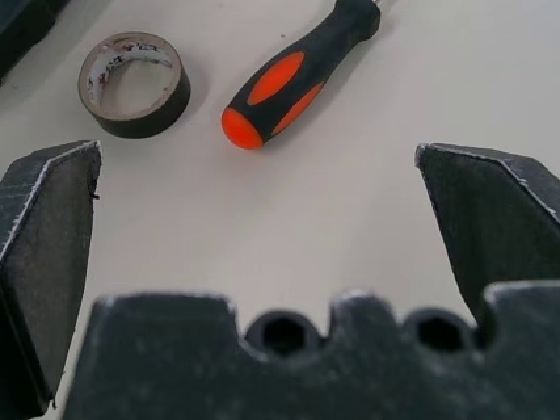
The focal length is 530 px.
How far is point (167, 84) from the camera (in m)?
0.253
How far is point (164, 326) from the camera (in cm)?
4.9
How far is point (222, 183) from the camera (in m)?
0.235
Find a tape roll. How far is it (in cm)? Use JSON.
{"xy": [133, 46], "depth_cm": 25.7}
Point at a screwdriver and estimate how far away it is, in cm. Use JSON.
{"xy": [287, 83], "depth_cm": 22.0}
